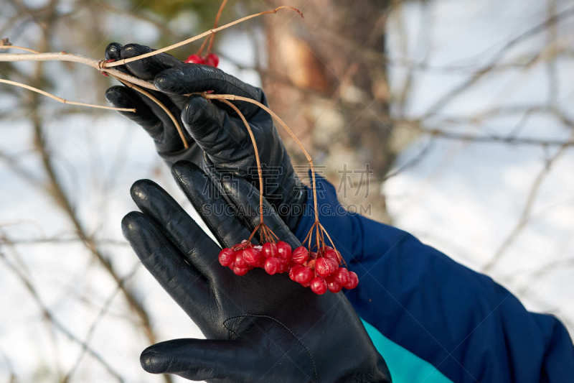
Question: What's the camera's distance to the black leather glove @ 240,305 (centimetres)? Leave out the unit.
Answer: 41.6

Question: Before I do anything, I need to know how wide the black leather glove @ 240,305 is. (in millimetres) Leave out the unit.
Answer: 128

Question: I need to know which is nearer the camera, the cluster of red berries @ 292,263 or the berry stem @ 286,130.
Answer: berry stem

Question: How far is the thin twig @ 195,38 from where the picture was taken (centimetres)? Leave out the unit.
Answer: 32.2

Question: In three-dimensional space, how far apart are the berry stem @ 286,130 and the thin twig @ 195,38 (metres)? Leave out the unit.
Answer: 0.075

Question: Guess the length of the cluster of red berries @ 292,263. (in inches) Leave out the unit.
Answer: 3.7

